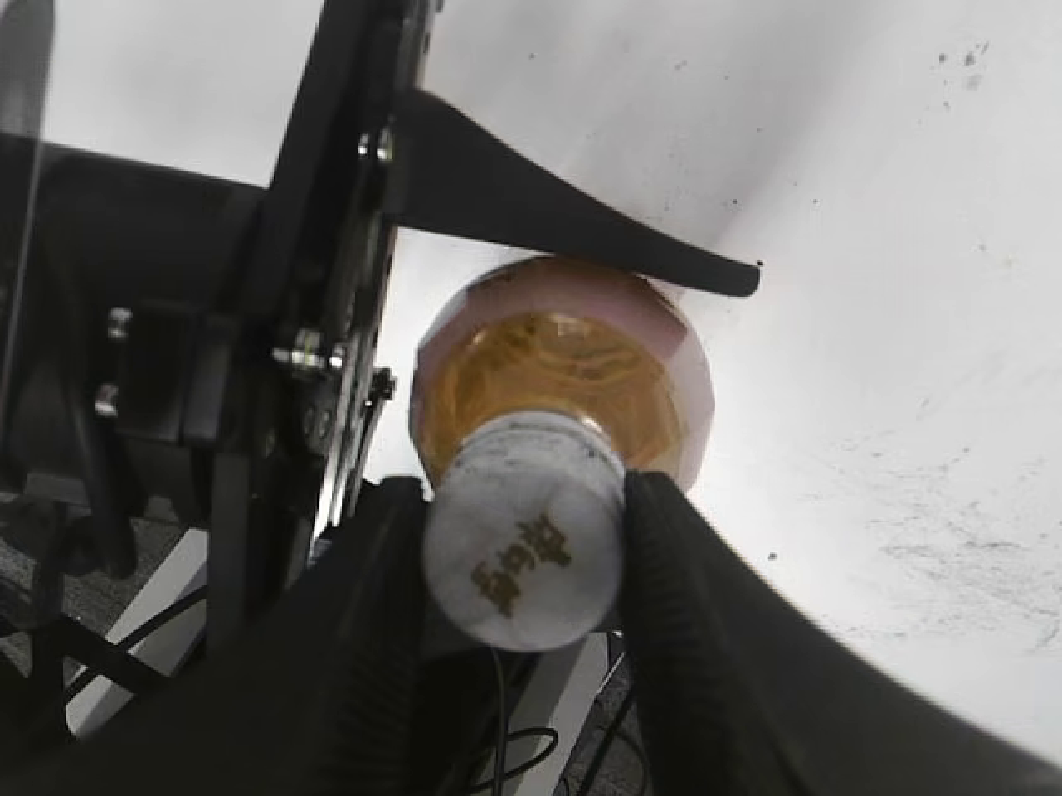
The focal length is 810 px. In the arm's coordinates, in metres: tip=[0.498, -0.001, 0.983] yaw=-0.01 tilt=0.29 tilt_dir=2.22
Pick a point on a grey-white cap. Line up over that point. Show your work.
Grey-white cap: at (521, 533)
Spot straight below the gripper: (527, 538)
Error right in the image ≈ 0.001 m
Error up in the image ≈ 0.005 m
Image right, in the arm's axes = (cos(yaw), sin(yaw)) = (cos(-0.01), sin(-0.01)) = (1.000, -0.010)
Image up, in the arm's axes = (-sin(yaw), cos(yaw)) = (0.010, 1.000)
Move = error right × image right + error up × image up = 0.001 × (1.000, -0.010) + 0.005 × (0.010, 1.000) = (0.001, 0.005) m
Goal = tip + move = (0.498, -0.001) + (0.001, 0.005) = (0.499, 0.004) m
Distance to move = √(0.001² + 0.005²) = 0.005 m
Lined up already (within 0.02 m)? 0.005 < 0.02, so yes
